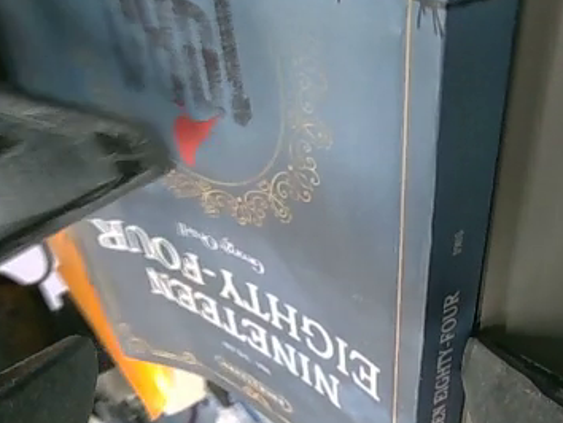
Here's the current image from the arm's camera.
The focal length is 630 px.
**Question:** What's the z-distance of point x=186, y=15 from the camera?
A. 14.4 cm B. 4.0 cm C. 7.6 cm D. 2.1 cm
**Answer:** A. 14.4 cm

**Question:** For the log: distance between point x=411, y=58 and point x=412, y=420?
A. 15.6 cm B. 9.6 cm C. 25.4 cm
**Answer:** B. 9.6 cm

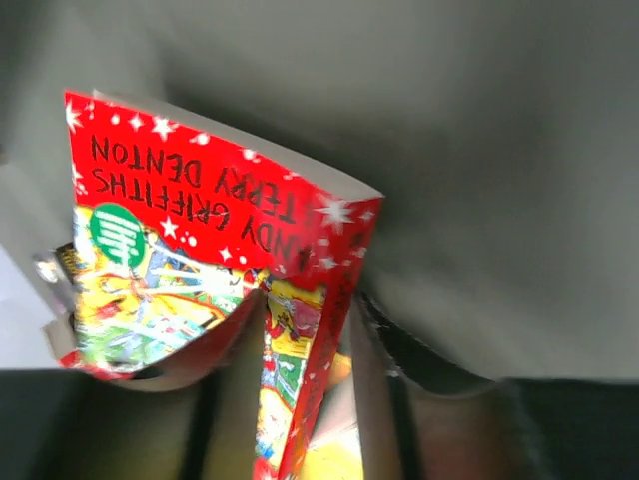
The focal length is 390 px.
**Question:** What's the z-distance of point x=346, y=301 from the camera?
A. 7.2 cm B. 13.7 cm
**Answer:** B. 13.7 cm

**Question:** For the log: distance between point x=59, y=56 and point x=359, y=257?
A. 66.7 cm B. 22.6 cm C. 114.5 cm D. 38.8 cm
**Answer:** B. 22.6 cm

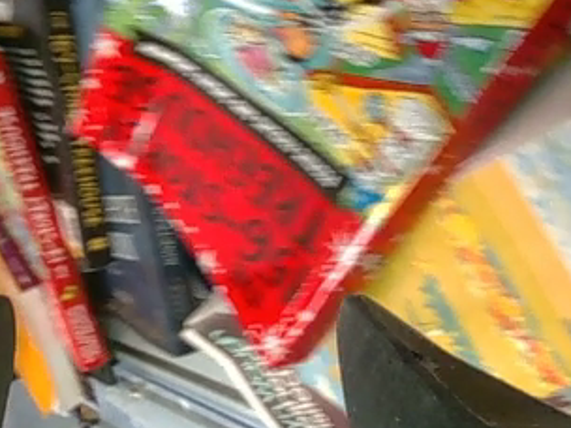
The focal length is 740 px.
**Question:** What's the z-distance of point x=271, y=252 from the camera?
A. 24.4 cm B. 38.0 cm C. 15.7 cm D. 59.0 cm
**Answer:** A. 24.4 cm

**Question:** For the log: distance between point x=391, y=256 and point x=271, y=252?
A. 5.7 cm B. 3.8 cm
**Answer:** B. 3.8 cm

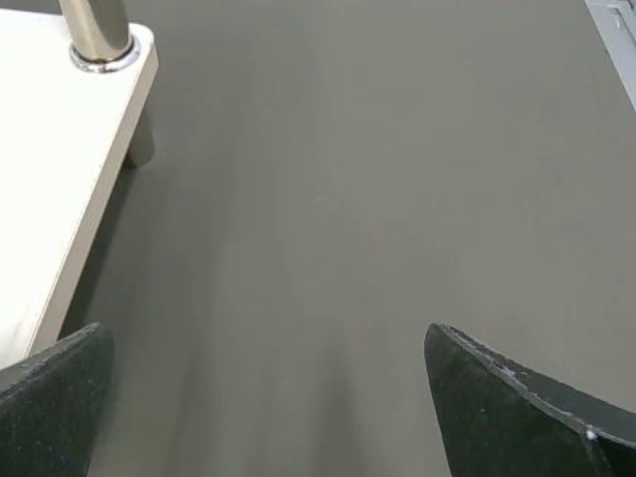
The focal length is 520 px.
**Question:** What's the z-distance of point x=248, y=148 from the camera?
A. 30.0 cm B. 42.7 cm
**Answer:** A. 30.0 cm

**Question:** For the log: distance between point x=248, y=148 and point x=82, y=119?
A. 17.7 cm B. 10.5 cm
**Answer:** B. 10.5 cm

